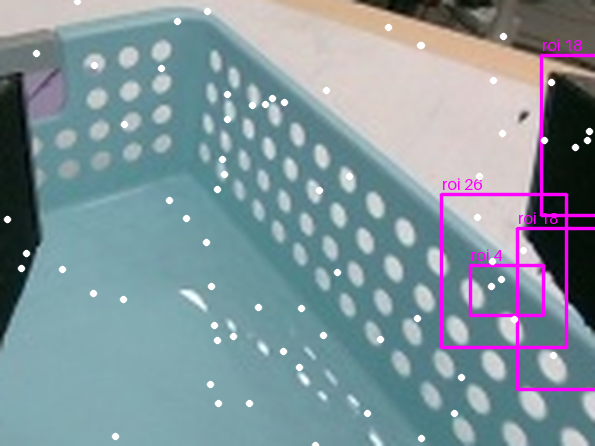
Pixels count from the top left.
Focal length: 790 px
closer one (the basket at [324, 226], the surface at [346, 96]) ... The basket at [324, 226].
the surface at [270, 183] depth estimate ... 312 mm.
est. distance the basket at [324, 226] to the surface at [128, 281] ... 86 mm.
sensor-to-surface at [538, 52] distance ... 1923 mm.
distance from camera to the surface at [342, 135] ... 267 mm.
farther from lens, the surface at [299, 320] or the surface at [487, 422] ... The surface at [299, 320].
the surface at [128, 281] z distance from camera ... 316 mm.
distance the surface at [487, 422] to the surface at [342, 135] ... 100 mm.
